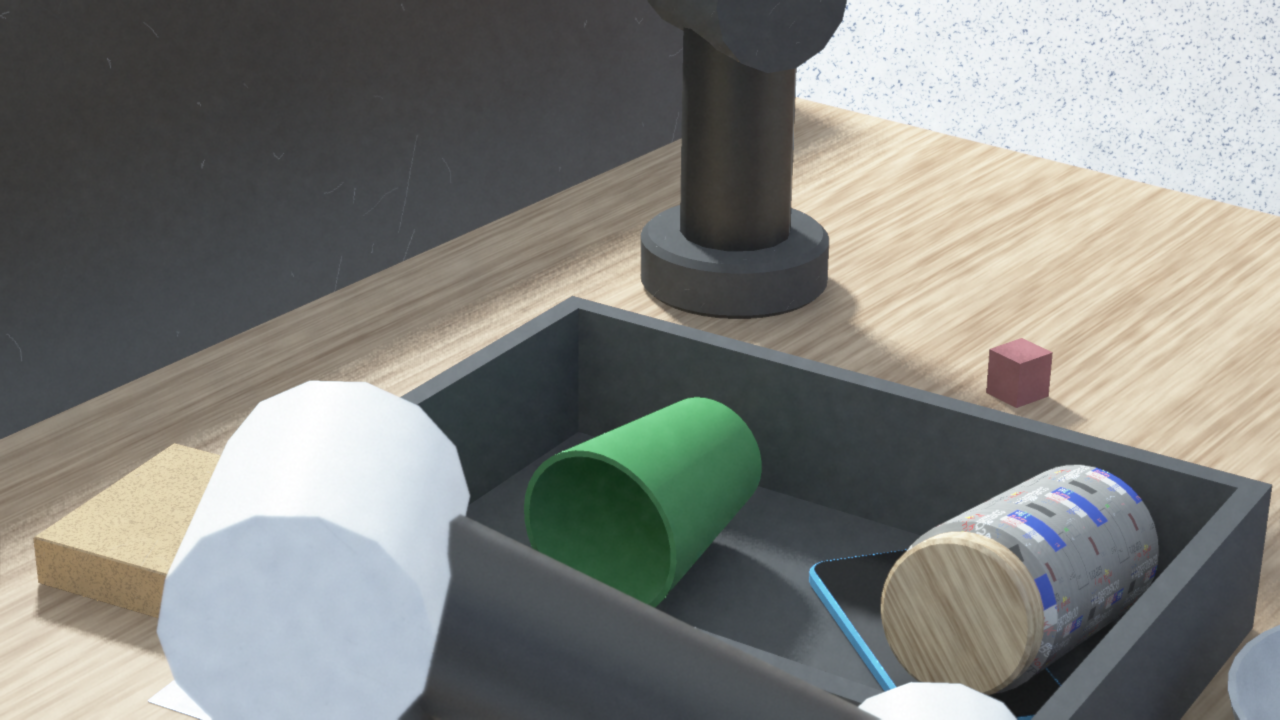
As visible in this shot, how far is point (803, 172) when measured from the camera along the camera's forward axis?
1650 millimetres

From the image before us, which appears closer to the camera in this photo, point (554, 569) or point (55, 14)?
point (554, 569)

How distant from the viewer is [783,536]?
46.45 inches

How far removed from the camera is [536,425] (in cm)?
124.3

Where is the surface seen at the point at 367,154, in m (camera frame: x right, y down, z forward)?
(-0.179, -0.135, 1.581)

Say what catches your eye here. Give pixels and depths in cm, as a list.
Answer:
- jar [1019,580]: 96.4 cm
- block [1019,372]: 131.1 cm

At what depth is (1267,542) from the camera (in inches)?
46.71

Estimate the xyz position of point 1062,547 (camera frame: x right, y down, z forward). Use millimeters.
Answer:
(176, 78, 1001)

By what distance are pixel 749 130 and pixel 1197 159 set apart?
7.405 feet

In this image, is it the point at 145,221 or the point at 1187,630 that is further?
the point at 145,221

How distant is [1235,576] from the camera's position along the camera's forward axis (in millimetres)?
1064

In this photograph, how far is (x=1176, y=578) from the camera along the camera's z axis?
1.00 meters

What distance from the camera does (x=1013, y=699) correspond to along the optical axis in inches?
40.75

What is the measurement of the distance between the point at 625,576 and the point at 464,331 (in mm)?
314

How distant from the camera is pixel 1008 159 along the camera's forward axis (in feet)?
5.50

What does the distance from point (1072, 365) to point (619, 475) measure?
337 mm

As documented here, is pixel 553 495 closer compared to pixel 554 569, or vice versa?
pixel 554 569

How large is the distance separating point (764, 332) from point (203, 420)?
1.087 ft
